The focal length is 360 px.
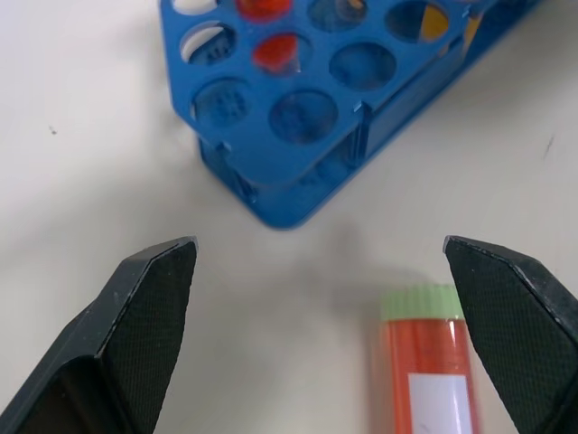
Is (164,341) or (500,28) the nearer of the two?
(164,341)

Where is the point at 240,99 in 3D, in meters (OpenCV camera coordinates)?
(-0.022, -0.053, 0.161)

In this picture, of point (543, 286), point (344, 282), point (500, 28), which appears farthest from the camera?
point (500, 28)

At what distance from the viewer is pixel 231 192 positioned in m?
0.18

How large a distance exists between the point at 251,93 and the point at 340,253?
0.266ft

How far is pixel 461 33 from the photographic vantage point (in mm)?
160

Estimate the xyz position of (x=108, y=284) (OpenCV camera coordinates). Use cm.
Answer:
(-3.5, 1.3, 6.8)

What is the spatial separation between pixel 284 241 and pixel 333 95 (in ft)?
0.23

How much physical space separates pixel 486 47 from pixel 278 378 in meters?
0.21

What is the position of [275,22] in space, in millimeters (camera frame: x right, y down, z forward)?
(-7, -95, 172)

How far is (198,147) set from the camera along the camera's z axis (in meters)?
0.20

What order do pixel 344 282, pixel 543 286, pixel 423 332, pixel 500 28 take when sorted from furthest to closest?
pixel 500 28, pixel 344 282, pixel 423 332, pixel 543 286

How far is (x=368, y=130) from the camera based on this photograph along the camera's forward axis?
0.516 ft

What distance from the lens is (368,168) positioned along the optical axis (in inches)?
7.20

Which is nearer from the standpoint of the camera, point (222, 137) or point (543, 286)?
point (543, 286)

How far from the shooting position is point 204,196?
185 mm

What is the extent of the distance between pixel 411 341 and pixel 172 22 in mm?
184

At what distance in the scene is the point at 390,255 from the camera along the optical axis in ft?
0.53

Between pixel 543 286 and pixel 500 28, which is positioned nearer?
pixel 543 286

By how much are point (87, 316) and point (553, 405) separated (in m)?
0.08

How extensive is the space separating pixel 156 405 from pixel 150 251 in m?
0.03

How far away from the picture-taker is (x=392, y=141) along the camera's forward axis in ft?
0.62

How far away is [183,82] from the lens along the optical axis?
6.35 inches
